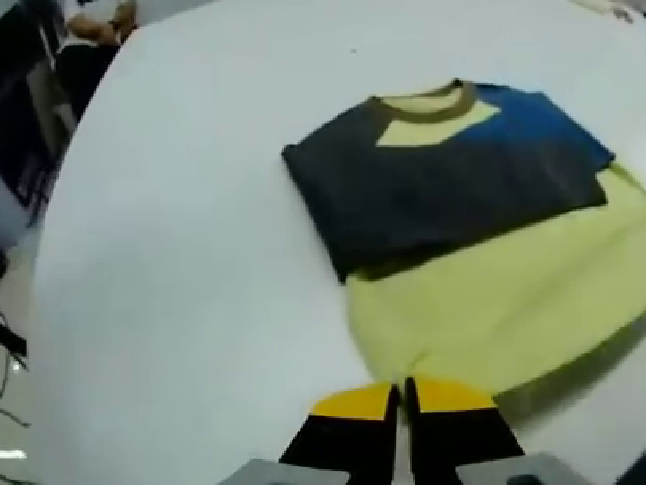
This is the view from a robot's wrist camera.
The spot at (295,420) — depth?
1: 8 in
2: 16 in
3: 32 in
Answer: 1: 8 in
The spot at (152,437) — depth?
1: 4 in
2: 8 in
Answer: 2: 8 in
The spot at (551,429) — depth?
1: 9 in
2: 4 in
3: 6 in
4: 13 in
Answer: 3: 6 in
